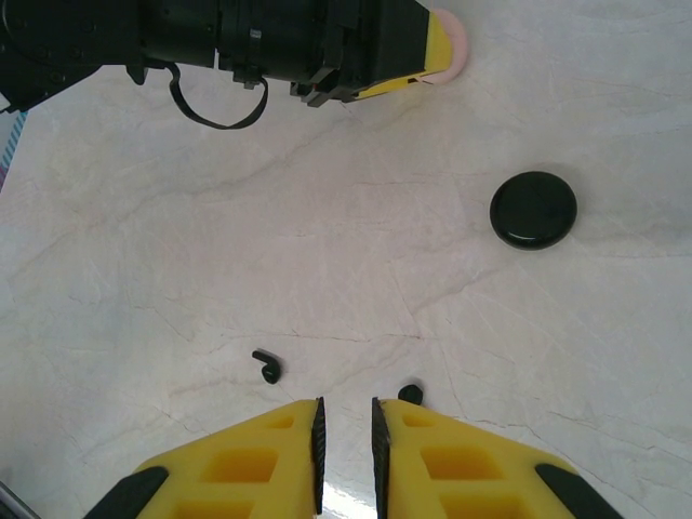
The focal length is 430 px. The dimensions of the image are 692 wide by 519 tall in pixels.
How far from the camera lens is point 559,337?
0.252 m

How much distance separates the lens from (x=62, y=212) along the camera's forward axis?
0.510m

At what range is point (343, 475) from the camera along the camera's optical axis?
29.3cm

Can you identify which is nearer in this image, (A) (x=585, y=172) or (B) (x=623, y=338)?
(B) (x=623, y=338)

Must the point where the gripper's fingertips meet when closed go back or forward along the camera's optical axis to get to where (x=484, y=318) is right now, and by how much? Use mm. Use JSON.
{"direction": "forward", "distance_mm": 180}

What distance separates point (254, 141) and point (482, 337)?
0.263 m

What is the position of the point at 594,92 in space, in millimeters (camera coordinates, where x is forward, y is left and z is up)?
(270, -162, 108)

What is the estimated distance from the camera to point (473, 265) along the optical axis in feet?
0.927

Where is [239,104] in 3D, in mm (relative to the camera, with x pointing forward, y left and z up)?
(411, 98, 152)

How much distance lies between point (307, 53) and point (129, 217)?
303 millimetres

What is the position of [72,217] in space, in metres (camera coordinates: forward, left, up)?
(0.498, 0.316, 0.051)

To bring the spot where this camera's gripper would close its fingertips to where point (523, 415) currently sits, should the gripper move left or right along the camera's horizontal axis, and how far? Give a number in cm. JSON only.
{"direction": "right", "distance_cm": 10.8}

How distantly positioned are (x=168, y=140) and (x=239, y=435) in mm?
441

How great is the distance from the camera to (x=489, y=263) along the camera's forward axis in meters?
0.278

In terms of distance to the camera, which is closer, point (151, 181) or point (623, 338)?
point (623, 338)

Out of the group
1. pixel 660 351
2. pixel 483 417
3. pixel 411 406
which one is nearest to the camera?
pixel 411 406

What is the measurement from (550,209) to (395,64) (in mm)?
128

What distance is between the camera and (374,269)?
1.029 ft

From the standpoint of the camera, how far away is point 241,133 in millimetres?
402

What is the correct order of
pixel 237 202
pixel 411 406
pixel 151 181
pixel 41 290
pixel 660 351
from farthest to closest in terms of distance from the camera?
pixel 41 290
pixel 151 181
pixel 237 202
pixel 660 351
pixel 411 406

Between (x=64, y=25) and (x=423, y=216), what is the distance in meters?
0.229

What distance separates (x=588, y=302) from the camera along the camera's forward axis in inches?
9.78

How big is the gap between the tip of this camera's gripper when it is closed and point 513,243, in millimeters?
203

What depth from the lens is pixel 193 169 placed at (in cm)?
42.2

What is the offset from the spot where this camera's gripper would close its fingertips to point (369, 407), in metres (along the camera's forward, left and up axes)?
(0.202, -0.018, -0.066)

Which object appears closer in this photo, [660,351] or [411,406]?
[411,406]

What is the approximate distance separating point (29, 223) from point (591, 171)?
0.619 meters
